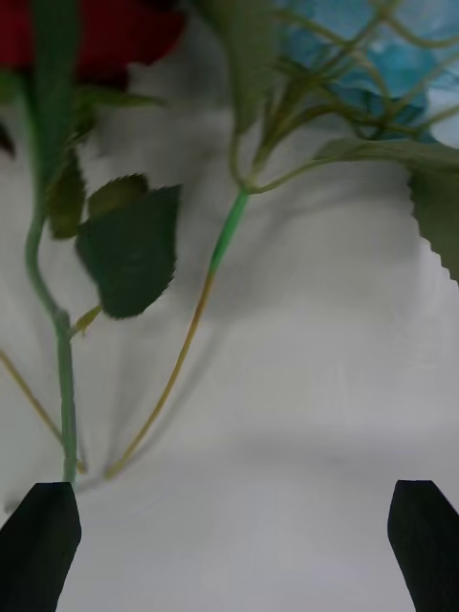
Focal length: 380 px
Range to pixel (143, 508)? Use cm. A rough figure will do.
21 centimeters.

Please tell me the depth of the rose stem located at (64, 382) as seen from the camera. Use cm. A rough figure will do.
19 centimeters.

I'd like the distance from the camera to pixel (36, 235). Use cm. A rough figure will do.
17 centimeters.

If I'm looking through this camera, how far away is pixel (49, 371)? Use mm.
191 millimeters.

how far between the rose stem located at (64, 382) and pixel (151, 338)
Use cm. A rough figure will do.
6 centimeters.

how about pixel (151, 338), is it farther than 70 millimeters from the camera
Yes.

